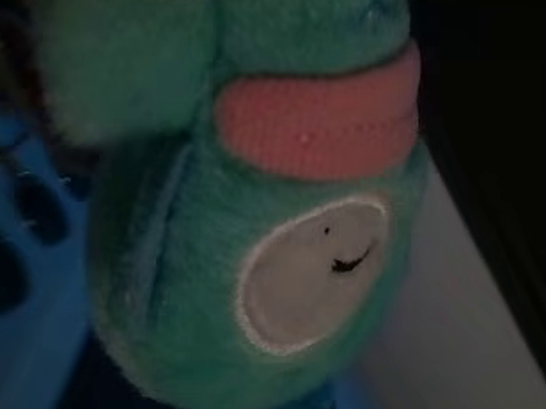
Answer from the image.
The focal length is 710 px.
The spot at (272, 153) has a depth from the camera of eight centimetres.
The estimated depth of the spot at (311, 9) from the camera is seven centimetres.
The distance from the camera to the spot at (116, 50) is seven centimetres.
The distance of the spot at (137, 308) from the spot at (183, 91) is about three centimetres.
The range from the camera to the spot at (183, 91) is eight centimetres.
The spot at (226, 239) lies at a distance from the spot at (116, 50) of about three centimetres.
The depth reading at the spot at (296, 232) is nine centimetres.
